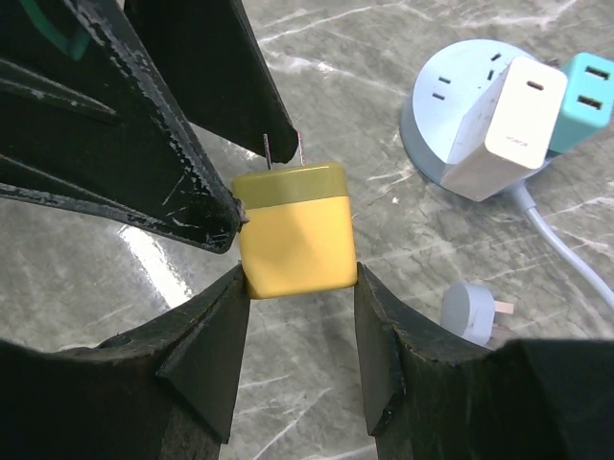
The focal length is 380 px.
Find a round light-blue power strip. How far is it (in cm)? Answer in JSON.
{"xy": [451, 91], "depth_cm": 23.9}
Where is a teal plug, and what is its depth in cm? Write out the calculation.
Location: (587, 91)
Edges: (578, 143), (593, 55)
Apparent size = sqrt((593 - 578)^2 + (143 - 55)^2) = 89 px
Actual size: about 4.6 cm
Distance from the camera = focal length * actual size / apparent size = 380 * 4.6 / 89 = 19.6 cm
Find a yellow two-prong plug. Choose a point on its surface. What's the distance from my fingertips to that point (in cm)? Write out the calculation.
Where the fingertips would meet: pixel (300, 274), depth: about 14.9 cm
Yellow two-prong plug: pixel (295, 231), depth: about 13.0 cm
Forward = object depth - fingertip depth = 13.0 - 14.9 = -1.9 cm
Right of the fingertips: about -0.1 cm
Down from the fingertips: about -1.7 cm
Distance = sqrt(forward^2 + right^2 + down^2) = sqrt((-1.9)^2 + (-0.1)^2 + (-1.7)^2) = 2.6 cm
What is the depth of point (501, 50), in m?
0.25
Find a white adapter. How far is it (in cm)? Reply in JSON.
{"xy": [508, 119], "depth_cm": 17.5}
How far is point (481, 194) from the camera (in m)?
0.21
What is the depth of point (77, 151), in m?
0.08
